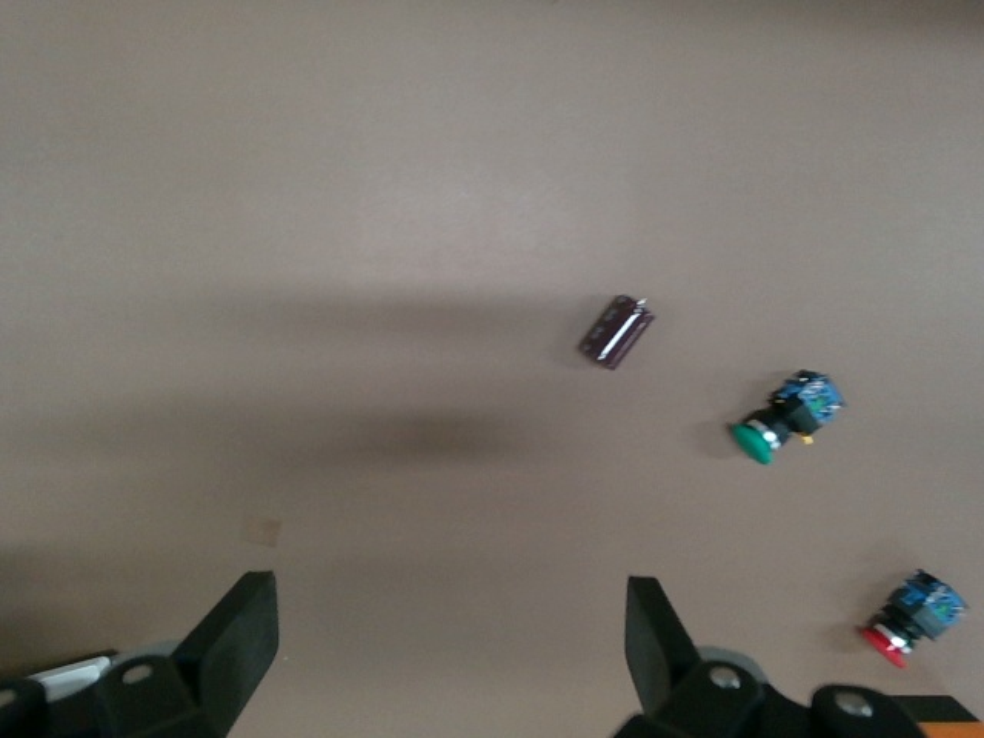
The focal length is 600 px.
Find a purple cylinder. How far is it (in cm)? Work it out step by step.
Position in the image: (615, 331)
Endpoints: (592, 361), (641, 298)
Span in the image = √((641 − 592)² + (361 − 298)²) = 80 px
Real span ≈ 5.8 cm
Distance = focal length × real span ÷ span in the image = 600 × 5.8 ÷ 80 = 43.5 cm
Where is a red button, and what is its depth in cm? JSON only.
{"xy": [909, 615], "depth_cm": 49.8}
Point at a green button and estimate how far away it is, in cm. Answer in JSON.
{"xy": [786, 420], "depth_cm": 45.4}
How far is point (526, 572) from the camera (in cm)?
49.1
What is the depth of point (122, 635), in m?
0.479
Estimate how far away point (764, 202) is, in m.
0.445
